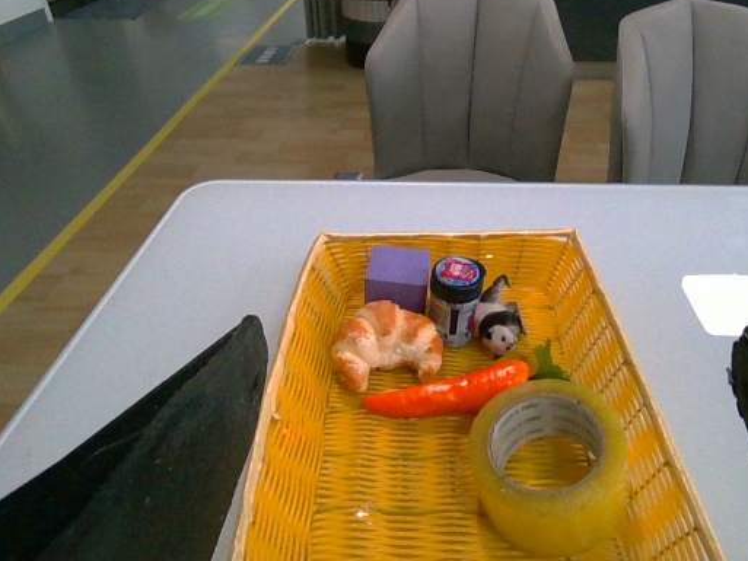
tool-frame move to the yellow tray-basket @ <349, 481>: 7.6 cm left, 31.3 cm down, 19.7 cm forward
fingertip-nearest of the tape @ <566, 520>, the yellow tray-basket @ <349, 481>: the tape
